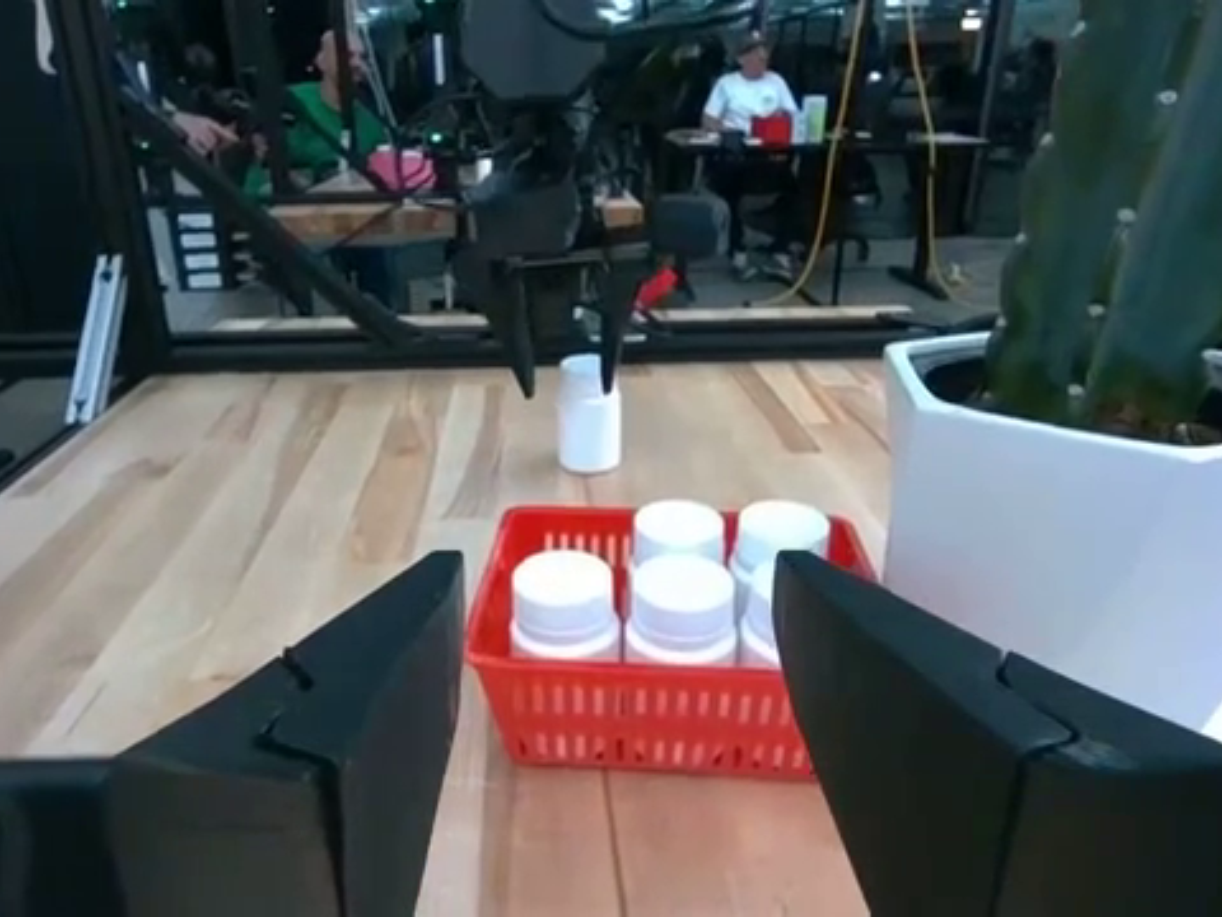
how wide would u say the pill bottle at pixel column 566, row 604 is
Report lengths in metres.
About 0.035 metres, judging by the image.

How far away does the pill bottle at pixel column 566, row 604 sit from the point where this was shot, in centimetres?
Around 27.8 centimetres.

